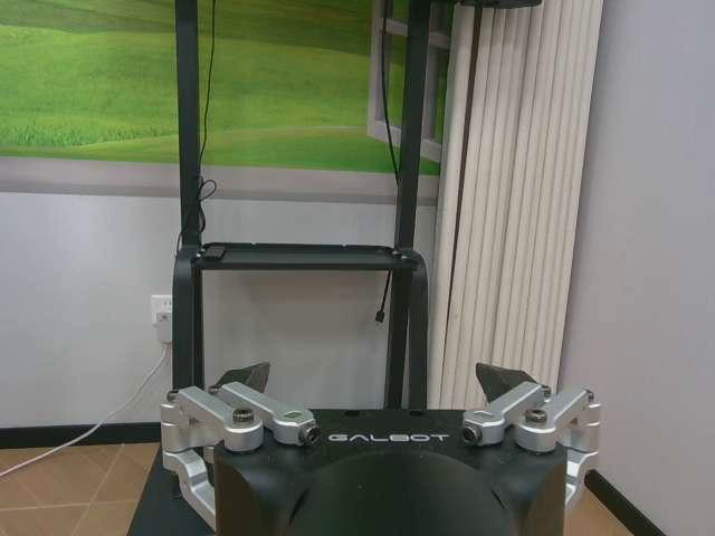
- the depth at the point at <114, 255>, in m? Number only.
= 1.132
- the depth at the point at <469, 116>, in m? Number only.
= 1.076
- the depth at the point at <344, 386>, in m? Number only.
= 1.320
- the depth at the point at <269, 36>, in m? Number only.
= 1.077
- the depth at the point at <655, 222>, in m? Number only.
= 0.963
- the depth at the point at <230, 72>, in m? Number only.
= 1.081
